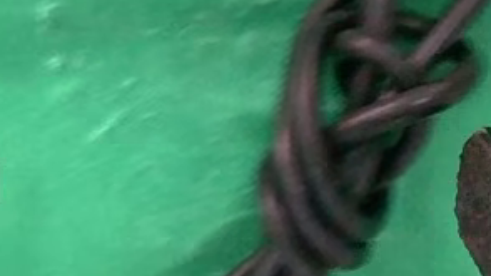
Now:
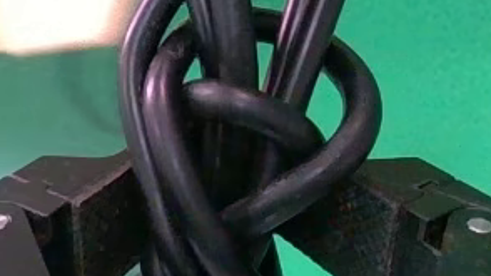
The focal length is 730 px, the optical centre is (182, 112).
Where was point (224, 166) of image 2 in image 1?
moved
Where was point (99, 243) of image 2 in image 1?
on the gripper
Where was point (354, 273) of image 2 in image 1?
on the gripper
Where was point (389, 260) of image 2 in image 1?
on the gripper
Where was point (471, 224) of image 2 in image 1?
on the gripper
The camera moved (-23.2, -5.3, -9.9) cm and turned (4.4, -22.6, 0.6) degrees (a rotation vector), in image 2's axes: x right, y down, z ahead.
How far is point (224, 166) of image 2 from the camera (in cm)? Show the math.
Same point in image 1: it moved, so can't triangulate
Estimated depth ≈ 14.1 cm
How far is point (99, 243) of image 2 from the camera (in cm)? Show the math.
Same point in image 1: it moves with the camera, so can't triangulate
Estimated depth ≈ 13.2 cm
